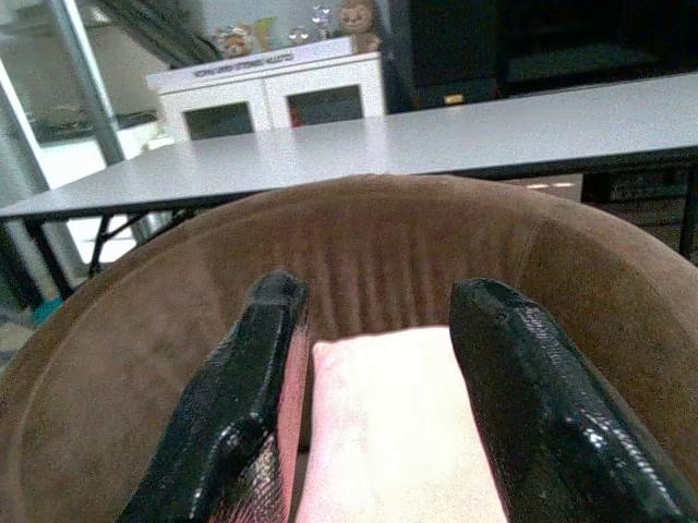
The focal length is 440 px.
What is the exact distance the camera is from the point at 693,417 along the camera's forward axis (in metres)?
0.350

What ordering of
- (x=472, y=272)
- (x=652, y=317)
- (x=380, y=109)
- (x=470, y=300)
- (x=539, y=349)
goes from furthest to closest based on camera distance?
(x=380, y=109)
(x=472, y=272)
(x=652, y=317)
(x=470, y=300)
(x=539, y=349)

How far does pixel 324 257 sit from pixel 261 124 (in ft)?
2.760

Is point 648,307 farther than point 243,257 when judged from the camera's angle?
No

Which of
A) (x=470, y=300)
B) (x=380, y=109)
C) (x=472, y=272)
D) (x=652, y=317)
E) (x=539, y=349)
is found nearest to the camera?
(x=539, y=349)

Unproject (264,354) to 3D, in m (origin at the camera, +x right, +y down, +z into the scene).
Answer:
(-0.012, 0.014, 0.066)

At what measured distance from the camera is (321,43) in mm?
1165

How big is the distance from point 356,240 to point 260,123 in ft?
2.785

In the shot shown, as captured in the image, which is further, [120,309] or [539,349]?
[120,309]

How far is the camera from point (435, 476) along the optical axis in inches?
15.76

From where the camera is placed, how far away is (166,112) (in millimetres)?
1337

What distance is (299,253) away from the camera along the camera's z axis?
586 mm

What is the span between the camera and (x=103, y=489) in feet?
1.604

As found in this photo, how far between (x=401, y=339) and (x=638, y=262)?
10.64 inches

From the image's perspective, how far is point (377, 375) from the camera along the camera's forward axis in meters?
0.514

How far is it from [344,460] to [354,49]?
42.43 inches

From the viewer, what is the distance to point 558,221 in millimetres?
508

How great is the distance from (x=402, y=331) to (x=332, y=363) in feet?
0.321

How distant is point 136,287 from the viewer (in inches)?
22.08

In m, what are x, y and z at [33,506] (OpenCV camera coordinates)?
(-0.317, 0.249, 0.445)

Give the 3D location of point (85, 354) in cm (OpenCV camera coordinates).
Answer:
(-30.4, 11.0, 50.8)

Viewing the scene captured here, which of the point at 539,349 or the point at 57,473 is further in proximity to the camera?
the point at 57,473

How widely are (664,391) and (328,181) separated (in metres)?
0.447
